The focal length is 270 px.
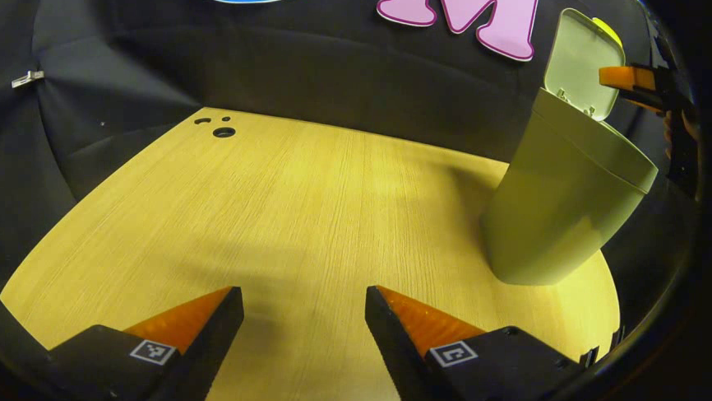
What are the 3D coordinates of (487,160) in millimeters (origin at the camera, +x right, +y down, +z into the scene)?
(401, -124, 724)

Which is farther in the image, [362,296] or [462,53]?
[462,53]

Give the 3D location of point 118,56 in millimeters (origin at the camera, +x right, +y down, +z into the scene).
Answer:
(-615, -425, 387)

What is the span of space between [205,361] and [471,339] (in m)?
0.107

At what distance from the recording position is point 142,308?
21.3 cm

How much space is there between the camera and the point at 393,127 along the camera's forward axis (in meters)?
0.648

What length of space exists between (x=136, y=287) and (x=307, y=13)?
1.991ft

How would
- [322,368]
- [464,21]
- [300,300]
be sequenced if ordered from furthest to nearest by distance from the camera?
[464,21] → [300,300] → [322,368]

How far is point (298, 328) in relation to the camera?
0.263 m

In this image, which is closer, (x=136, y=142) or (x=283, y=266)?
(x=283, y=266)

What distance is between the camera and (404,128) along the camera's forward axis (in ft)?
2.122

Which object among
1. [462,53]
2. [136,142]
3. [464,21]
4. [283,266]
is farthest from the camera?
[136,142]

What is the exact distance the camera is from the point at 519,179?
36.3 cm

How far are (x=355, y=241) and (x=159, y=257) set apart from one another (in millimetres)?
283

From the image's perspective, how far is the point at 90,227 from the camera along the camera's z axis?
0.853 ft

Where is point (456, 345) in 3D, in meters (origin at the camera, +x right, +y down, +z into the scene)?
(0.041, 0.063, 0.082)

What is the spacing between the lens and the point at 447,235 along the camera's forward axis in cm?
43.7

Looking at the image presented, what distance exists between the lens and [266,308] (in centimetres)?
27.5

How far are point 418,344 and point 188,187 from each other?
0.455 metres

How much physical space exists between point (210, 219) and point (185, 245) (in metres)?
0.067

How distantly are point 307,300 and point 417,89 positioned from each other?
524mm

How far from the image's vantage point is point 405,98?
0.572m

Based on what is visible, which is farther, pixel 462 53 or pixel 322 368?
pixel 462 53
